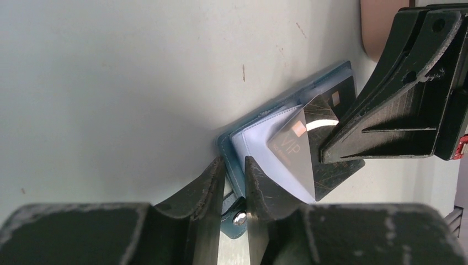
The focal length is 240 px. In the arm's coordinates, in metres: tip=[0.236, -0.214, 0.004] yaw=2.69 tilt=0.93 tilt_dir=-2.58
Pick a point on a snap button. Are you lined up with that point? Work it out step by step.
Snap button: pixel (238, 219)
Spot straight below the gripper: (231, 161)
Error right in the picture ≈ 0.005 m
Error up in the picture ≈ -0.041 m
Picture right, in the arm's axes = (cos(yaw), sin(yaw)) = (cos(2.69), sin(2.69)) = (-0.900, 0.436)
Picture up, in the arm's axes = (-sin(yaw), cos(yaw)) = (-0.436, -0.900)
Move = error right · picture right + error up · picture up = 0.005 · (-0.900, 0.436) + (-0.041) · (-0.436, -0.900) = (0.013, 0.039) m
Goal = tip + move = (0.236, -0.214) + (0.013, 0.039) = (0.249, -0.175) m
Length of the move = √(0.013² + 0.039²) = 0.041 m
Lined up (within 0.02 m)? 0.041 ≥ 0.02, so no
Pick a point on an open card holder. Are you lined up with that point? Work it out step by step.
Open card holder: pixel (250, 146)
Spot straight below the gripper: (231, 161)
Error right in the picture ≈ 0.014 m
Error up in the picture ≈ 0.009 m
Picture right, in the arm's axes = (cos(yaw), sin(yaw)) = (cos(2.69), sin(2.69)) = (-0.900, 0.436)
Picture up, in the arm's axes = (-sin(yaw), cos(yaw)) = (-0.436, -0.900)
Move = error right · picture right + error up · picture up = 0.014 · (-0.900, 0.436) + 0.009 · (-0.436, -0.900) = (-0.017, -0.002) m
Goal = tip + move = (0.236, -0.214) + (-0.017, -0.002) = (0.219, -0.216) m
Length of the move = √((-0.017)² + (-0.002)²) = 0.017 m
Lined up (within 0.02 m)? 0.017 < 0.02, so yes
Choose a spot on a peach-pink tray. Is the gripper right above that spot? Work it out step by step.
Peach-pink tray: pixel (381, 28)
Spot straight below the gripper: (231, 161)
Error right in the picture ≈ 0.156 m
Error up in the picture ≈ 0.102 m
Picture right, in the arm's axes = (cos(yaw), sin(yaw)) = (cos(2.69), sin(2.69)) = (-0.900, 0.436)
Picture up, in the arm's axes = (-sin(yaw), cos(yaw)) = (-0.436, -0.900)
Move = error right · picture right + error up · picture up = 0.156 · (-0.900, 0.436) + 0.102 · (-0.436, -0.900) = (-0.185, -0.024) m
Goal = tip + move = (0.236, -0.214) + (-0.185, -0.024) = (0.051, -0.238) m
Length of the move = √((-0.185)² + (-0.024)²) = 0.187 m
Lined up (within 0.02 m)? 0.187 ≥ 0.02, so no
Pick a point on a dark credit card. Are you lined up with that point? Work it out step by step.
Dark credit card: pixel (301, 149)
Spot straight below the gripper: (231, 161)
Error right in the picture ≈ 0.059 m
Error up in the picture ≈ 0.001 m
Picture right, in the arm's axes = (cos(yaw), sin(yaw)) = (cos(2.69), sin(2.69)) = (-0.900, 0.436)
Picture up, in the arm's axes = (-sin(yaw), cos(yaw)) = (-0.436, -0.900)
Move = error right · picture right + error up · picture up = 0.059 · (-0.900, 0.436) + 0.001 · (-0.436, -0.900) = (-0.054, 0.025) m
Goal = tip + move = (0.236, -0.214) + (-0.054, 0.025) = (0.182, -0.189) m
Length of the move = √((-0.054)² + 0.025²) = 0.060 m
Lined up (within 0.02 m)? 0.060 ≥ 0.02, so no
